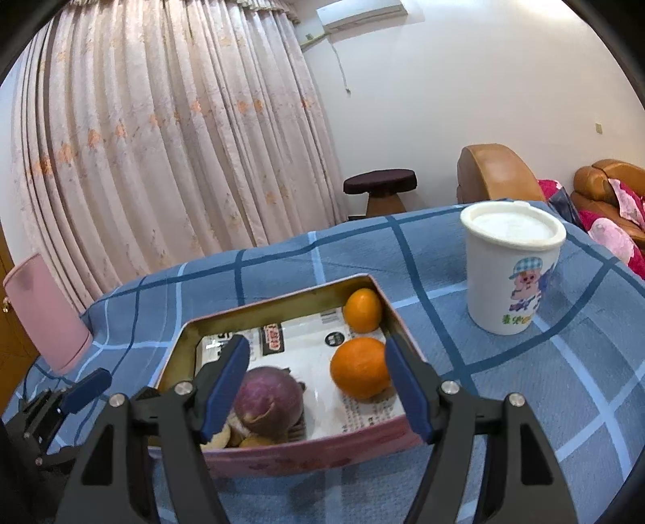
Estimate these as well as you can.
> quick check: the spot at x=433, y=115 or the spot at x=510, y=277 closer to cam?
The spot at x=510, y=277 is closest.
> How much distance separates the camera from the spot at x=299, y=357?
The camera is 21.9 centimetres from the spot at x=299, y=357.
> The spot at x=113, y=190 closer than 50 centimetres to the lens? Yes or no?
no
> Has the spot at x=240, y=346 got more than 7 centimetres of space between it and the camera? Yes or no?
yes
